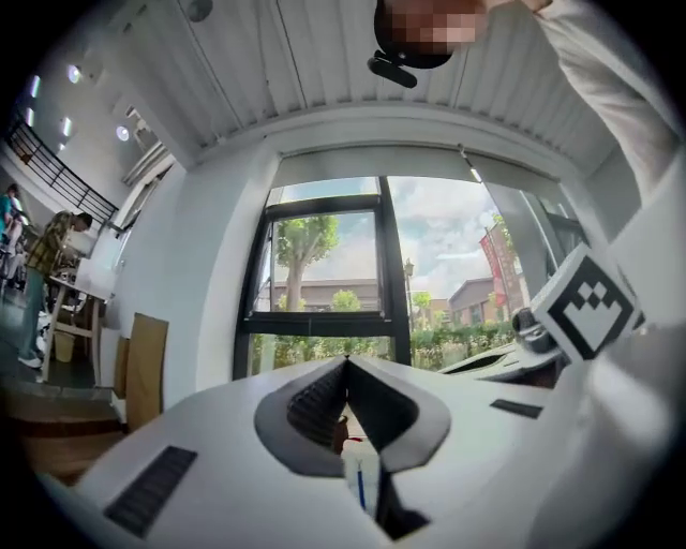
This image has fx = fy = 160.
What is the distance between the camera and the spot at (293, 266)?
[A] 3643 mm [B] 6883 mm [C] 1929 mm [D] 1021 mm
[D] 1021 mm
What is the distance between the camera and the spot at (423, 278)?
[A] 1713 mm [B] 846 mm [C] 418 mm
[B] 846 mm
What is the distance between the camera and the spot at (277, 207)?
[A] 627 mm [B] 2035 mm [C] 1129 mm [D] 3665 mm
[C] 1129 mm
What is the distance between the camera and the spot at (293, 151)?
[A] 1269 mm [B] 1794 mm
[A] 1269 mm
